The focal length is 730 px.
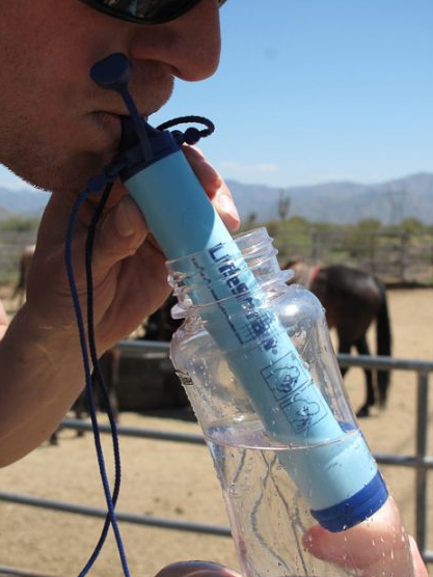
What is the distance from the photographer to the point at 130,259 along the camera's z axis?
127 cm

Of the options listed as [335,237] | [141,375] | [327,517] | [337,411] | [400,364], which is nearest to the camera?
[327,517]

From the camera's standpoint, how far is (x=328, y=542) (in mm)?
817

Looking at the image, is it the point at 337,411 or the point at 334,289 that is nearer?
the point at 337,411

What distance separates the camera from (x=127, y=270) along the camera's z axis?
1.28 meters

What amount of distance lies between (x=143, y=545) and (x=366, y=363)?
2011 millimetres

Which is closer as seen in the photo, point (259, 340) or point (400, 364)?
point (259, 340)

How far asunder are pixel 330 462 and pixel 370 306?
330 inches

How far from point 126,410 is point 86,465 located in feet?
6.97

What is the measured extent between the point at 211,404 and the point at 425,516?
272 cm

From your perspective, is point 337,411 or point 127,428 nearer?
point 337,411

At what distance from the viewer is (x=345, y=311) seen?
9.05 meters

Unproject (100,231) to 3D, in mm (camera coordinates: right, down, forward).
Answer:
(-161, -78, 1014)

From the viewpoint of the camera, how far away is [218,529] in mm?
3437

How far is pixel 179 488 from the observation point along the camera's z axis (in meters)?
5.53

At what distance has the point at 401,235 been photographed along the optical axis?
19.9 meters

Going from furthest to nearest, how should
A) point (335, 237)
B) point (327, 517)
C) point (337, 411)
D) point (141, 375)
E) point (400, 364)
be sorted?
point (335, 237)
point (141, 375)
point (400, 364)
point (337, 411)
point (327, 517)

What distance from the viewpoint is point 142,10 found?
37.0 inches

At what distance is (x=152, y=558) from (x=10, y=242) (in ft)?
64.0

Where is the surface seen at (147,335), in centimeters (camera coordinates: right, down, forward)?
(-82, 56, 876)

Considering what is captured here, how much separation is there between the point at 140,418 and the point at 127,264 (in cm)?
675

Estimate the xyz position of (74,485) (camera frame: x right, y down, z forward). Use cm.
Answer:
(-109, 150, 561)

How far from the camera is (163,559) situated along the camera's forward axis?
169 inches
